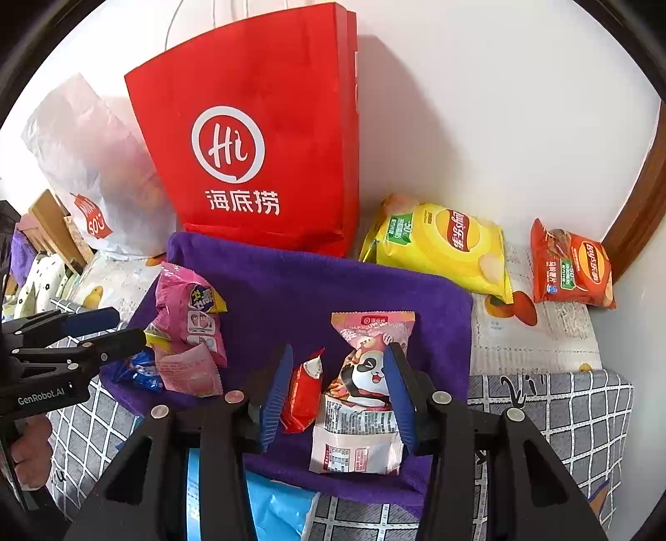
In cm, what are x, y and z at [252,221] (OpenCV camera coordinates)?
(-9.3, -6.8, 26.4)

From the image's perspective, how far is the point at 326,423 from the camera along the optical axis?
0.167 m

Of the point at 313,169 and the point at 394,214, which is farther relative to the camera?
the point at 394,214

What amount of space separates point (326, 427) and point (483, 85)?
14.11 inches

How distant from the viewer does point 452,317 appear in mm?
227

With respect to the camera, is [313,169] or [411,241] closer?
[313,169]

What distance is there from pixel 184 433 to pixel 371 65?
319 millimetres

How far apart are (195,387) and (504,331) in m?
0.323

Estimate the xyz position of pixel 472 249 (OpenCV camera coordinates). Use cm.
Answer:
(15.6, -3.8, 26.8)

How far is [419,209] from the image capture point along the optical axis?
0.291 metres

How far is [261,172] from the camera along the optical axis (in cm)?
21.5

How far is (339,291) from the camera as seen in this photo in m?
0.265

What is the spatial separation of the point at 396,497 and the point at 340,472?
0.047m

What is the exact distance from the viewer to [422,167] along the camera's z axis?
28.7 cm

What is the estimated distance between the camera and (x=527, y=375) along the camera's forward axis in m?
0.199

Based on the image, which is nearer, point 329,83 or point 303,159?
point 329,83

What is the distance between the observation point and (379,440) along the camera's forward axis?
163mm

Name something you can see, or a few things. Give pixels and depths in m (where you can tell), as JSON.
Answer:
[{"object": "orange chip bag", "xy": [570, 266]}, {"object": "red packet", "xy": [306, 391], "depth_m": 0.170}, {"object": "yellow chip bag", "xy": [437, 246], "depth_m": 0.267}, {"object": "panda packet", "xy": [362, 395], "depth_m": 0.172}, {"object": "white plastic bag", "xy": [92, 167]}, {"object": "red paper bag", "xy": [250, 146], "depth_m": 0.194}]
